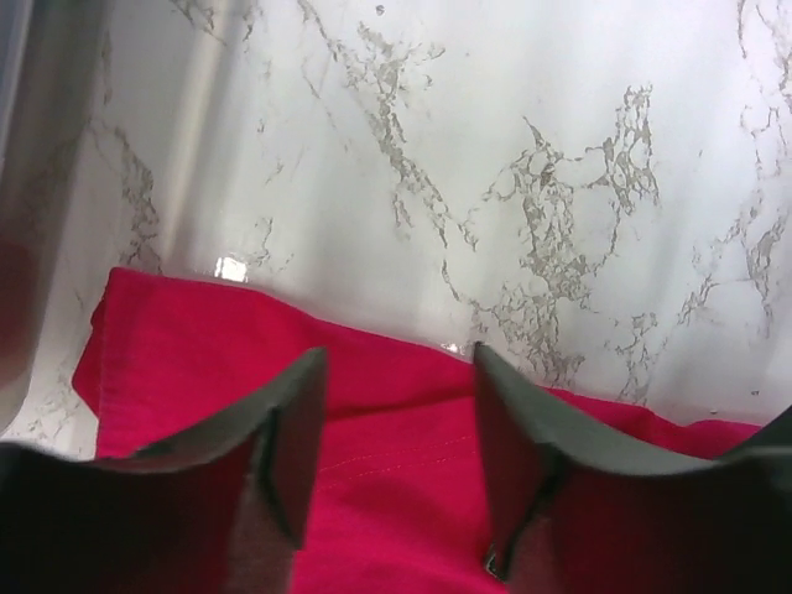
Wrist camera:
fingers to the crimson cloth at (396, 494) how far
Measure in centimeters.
6.9 cm.
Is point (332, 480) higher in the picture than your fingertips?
No.
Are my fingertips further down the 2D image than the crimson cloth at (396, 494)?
No.
